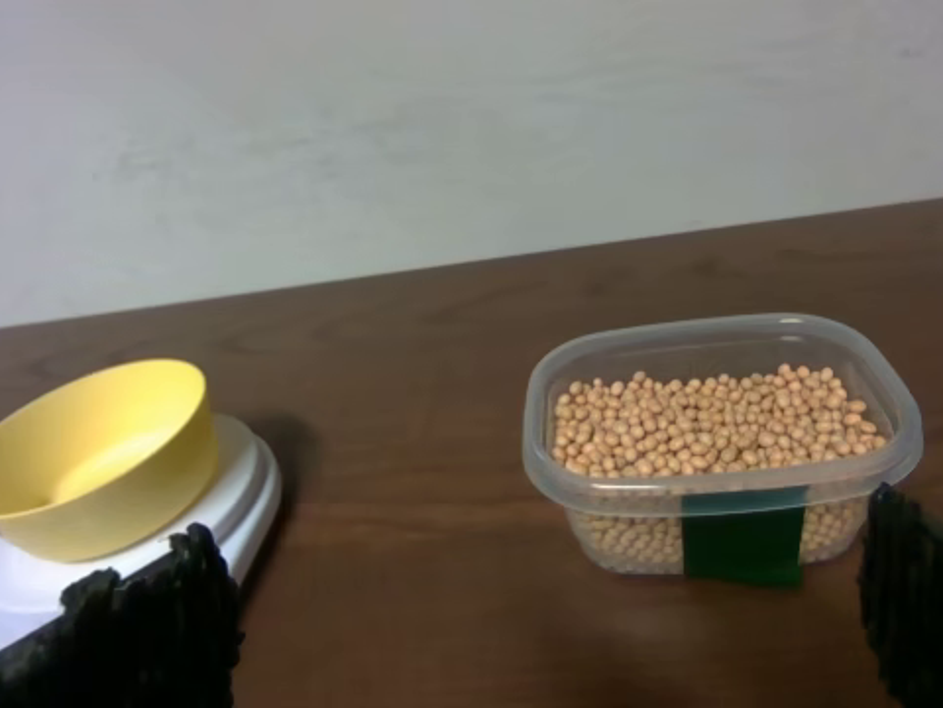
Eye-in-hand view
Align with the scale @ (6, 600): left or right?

Pretty sure it's left.

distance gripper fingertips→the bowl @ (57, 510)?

The bowl @ (57, 510) is 270 mm away.

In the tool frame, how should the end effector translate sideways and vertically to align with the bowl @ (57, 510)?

Move the gripper 203 mm left and 104 mm down.

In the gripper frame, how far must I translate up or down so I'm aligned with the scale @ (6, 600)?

Estimate: 160 mm down.

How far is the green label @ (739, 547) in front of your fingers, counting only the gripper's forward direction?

The green label @ (739, 547) is 127 mm ahead.

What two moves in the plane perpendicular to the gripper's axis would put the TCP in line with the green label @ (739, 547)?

Move 84 mm right and 105 mm down.

